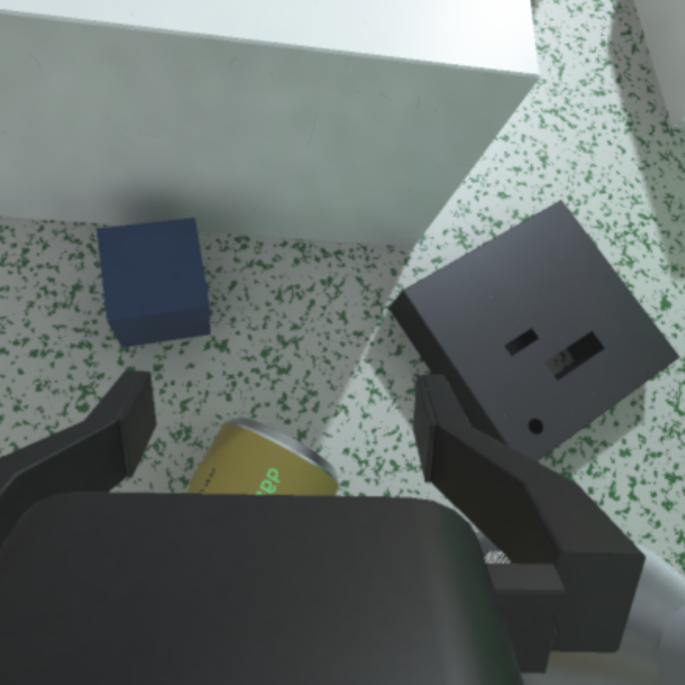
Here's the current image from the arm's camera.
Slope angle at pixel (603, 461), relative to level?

Roughly 0°.

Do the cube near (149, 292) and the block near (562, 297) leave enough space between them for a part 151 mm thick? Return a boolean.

False

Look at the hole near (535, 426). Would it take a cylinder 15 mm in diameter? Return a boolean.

False

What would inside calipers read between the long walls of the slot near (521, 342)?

Roughly 6 mm.

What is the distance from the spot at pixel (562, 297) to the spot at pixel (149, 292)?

Roughly 190 mm.

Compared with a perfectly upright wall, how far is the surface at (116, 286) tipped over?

Roughly 90°.

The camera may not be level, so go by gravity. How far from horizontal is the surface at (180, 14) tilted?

Roughly 0°.

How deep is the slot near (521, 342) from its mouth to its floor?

Roughly 12 mm.

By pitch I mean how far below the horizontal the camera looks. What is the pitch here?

Roughly 70°.

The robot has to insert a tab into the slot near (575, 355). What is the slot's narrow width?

Roughly 10 mm.

